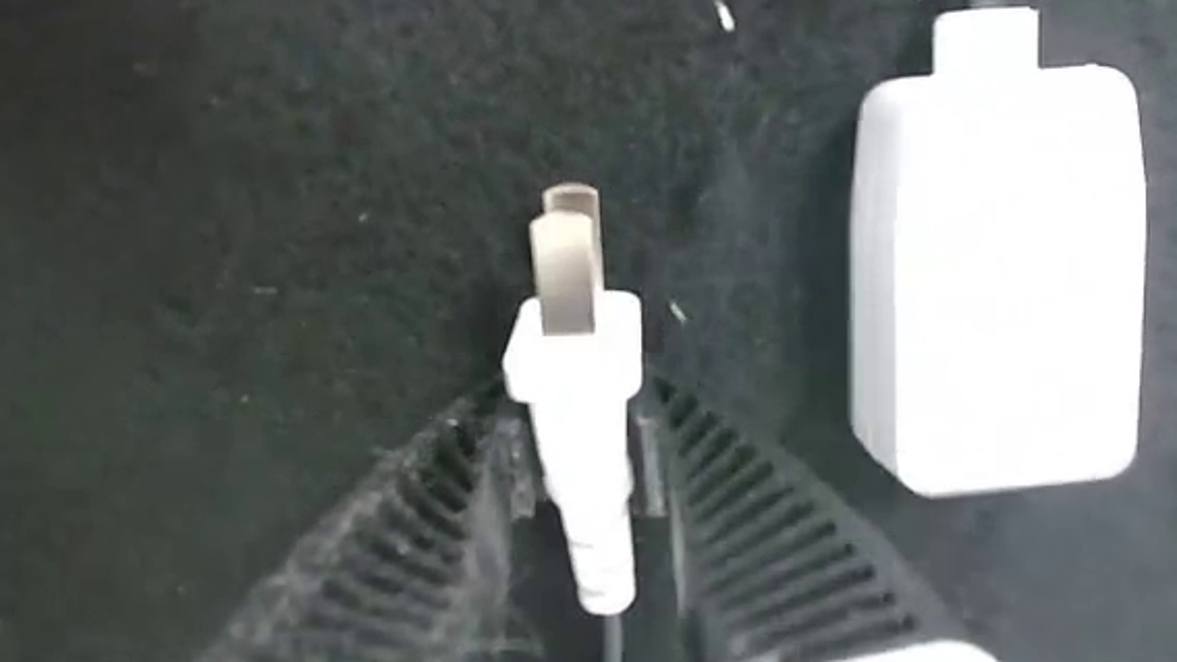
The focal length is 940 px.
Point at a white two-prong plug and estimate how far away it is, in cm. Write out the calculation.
Pixel: (571, 351)
Endpoints: (511, 400), (630, 400)
Apparent size = 630 − 511 = 119 px
True size ≈ 1.4 cm
Depth = focal length × true size ÷ apparent size = 940 × 1.4 ÷ 119 = 11.1 cm
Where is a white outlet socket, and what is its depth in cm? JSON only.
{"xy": [997, 285], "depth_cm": 10.8}
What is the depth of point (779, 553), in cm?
9.3
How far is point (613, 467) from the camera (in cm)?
11.4
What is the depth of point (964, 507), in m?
0.134
